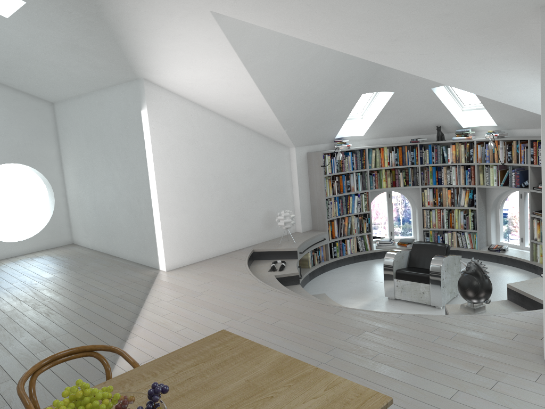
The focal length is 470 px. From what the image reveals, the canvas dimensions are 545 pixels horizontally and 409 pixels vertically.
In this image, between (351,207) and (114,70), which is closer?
(114,70)

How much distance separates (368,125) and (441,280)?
3.24m

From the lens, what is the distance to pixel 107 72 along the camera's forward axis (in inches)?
246

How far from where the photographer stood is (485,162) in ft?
25.4

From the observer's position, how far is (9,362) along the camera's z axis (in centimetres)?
409

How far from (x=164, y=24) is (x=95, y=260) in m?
4.38

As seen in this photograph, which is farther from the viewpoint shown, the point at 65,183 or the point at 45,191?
the point at 45,191

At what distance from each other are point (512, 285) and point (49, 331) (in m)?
4.73

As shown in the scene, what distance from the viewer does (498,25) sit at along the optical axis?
3.39 metres

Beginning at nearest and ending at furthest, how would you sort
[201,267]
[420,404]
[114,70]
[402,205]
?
[420,404]
[114,70]
[201,267]
[402,205]

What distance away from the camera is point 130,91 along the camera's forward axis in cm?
645

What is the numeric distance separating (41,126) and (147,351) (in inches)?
233

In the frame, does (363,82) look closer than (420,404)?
No

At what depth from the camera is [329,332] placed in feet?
13.6

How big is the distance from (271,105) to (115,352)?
13.9 feet

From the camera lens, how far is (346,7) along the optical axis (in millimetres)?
3582

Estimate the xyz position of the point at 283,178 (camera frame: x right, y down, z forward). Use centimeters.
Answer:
(18, -21, 799)

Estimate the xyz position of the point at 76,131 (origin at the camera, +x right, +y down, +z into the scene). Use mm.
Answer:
(-3318, -992, 8002)

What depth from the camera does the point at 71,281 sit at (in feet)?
21.0

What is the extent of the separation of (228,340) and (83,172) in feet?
21.5

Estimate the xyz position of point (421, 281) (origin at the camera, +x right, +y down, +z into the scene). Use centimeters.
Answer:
(198, 121, 627)

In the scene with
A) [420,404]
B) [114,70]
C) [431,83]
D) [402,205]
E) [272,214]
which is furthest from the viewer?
[402,205]

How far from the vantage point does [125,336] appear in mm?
4430
